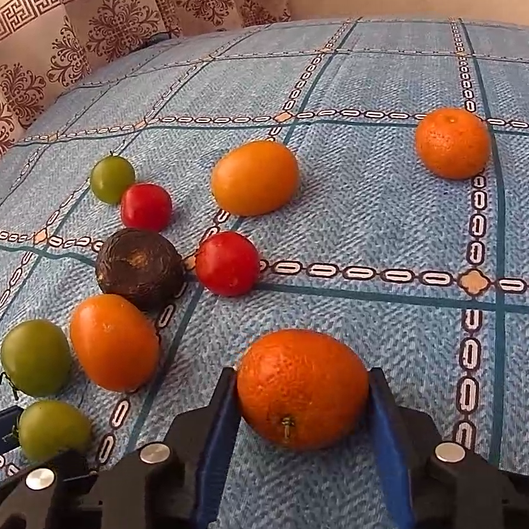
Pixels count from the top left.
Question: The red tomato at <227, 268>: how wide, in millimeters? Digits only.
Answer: 27

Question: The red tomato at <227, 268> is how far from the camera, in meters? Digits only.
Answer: 0.155

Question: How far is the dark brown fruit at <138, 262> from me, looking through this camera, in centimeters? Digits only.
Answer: 16.3

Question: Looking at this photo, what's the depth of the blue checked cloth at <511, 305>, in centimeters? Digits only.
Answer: 13.7

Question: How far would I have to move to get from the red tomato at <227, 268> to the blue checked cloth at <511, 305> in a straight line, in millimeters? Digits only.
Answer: 114

